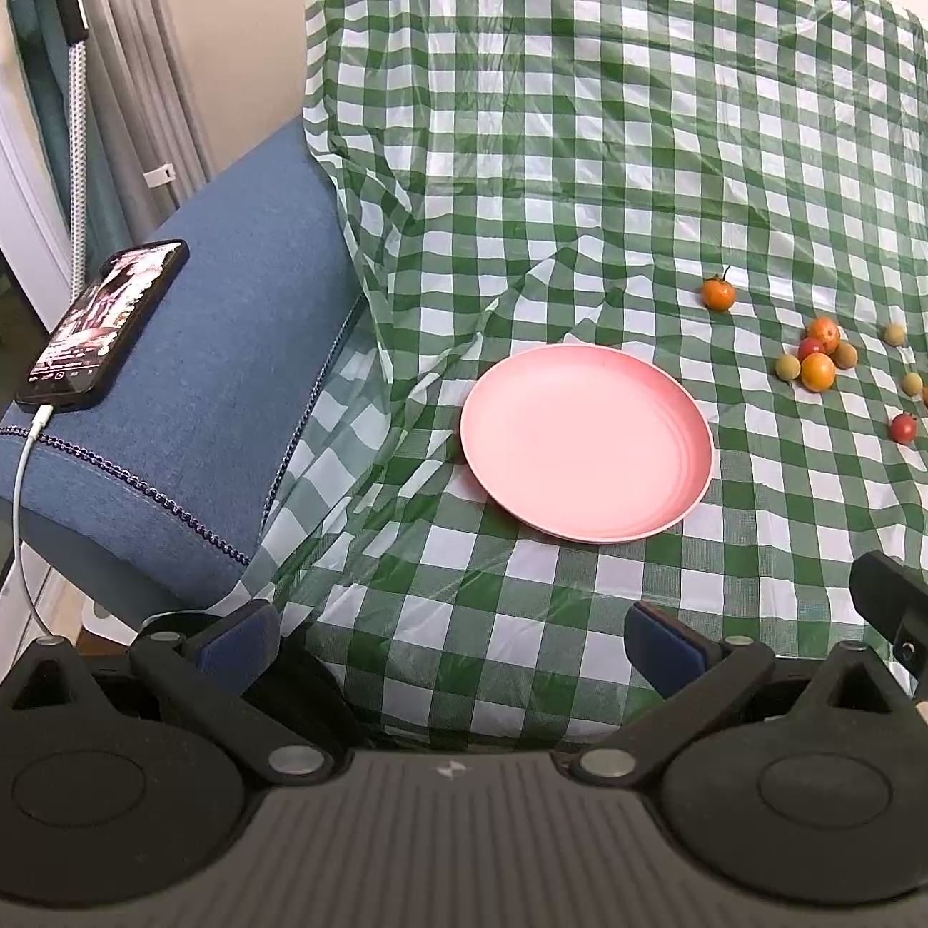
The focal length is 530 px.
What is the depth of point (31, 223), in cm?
68.1
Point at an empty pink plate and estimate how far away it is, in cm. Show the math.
Pixel: (587, 440)
Endpoints: (460, 419), (713, 467)
Size in pixels = √((713 − 460)² + (467 − 419)²) = 258 px
True size ≈ 19.8 cm
Depth = focal length × true size ÷ size in pixels = 530 × 19.8 ÷ 258 = 40.7 cm
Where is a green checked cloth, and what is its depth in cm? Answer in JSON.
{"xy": [612, 165], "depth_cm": 54.3}
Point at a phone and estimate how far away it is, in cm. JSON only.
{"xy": [106, 322], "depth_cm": 27.5}
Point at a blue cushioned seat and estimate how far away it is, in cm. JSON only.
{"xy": [184, 400], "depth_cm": 28.0}
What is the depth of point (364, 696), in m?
0.321
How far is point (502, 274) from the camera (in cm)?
54.7
